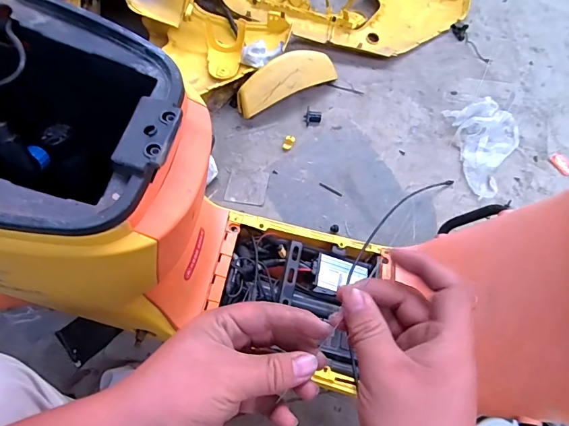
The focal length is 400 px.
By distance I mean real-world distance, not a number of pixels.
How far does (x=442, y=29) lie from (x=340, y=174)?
67.4 cm

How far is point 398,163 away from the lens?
1.04 metres

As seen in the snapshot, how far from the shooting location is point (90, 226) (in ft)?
1.07

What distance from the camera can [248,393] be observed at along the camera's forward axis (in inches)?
9.70

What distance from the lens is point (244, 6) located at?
1.21 meters

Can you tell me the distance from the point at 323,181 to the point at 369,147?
6.69 inches

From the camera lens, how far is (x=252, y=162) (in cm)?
101.6

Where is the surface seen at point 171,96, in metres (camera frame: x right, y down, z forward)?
(-0.113, -0.117, 0.401)

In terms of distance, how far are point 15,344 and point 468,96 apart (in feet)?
4.17

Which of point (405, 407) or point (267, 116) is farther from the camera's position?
point (267, 116)

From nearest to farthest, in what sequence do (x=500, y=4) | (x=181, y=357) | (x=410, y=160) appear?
(x=181, y=357)
(x=410, y=160)
(x=500, y=4)

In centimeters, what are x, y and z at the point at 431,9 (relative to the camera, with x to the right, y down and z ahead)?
(49.3, -68.0, 133.7)

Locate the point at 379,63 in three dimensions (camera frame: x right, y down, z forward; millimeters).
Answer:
(294, -460, 1232)

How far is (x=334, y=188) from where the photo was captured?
3.280 ft

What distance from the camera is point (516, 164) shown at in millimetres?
1056

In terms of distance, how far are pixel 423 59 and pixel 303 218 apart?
0.68 meters

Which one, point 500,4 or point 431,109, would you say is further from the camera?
point 500,4

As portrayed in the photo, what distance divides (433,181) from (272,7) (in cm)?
73.8

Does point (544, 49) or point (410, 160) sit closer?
point (410, 160)

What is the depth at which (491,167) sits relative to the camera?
3.372 ft

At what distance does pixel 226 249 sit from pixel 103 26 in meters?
0.38

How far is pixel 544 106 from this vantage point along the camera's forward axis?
3.814 feet

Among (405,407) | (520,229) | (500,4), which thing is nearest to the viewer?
(405,407)
